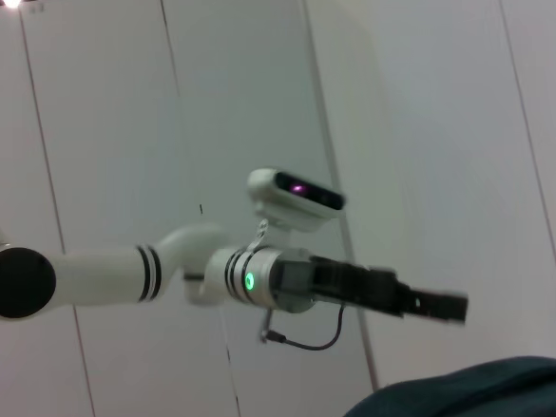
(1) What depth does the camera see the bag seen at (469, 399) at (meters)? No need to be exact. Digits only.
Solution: 0.4
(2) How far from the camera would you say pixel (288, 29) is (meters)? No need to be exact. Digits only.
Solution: 1.4
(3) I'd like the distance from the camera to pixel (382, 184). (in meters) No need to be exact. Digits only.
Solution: 1.1
